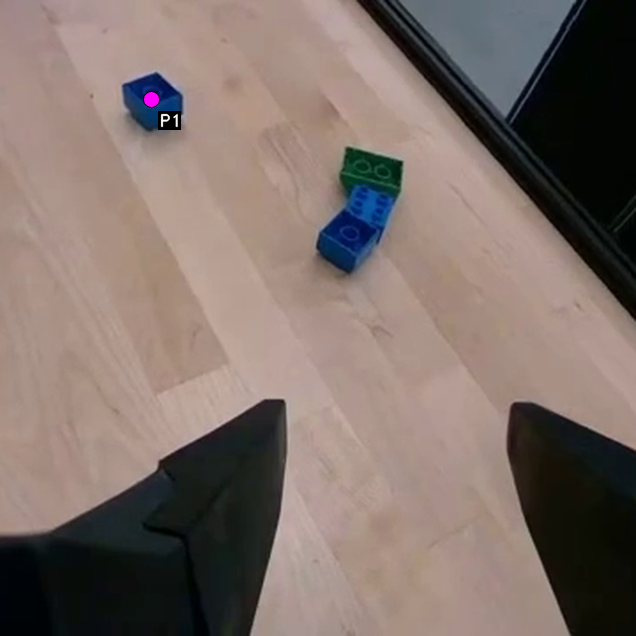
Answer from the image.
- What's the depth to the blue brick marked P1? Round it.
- The depth of the blue brick marked P1 is 0.42 m.
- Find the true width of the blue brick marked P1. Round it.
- The blue brick marked P1 is roughly 0.04 m across.
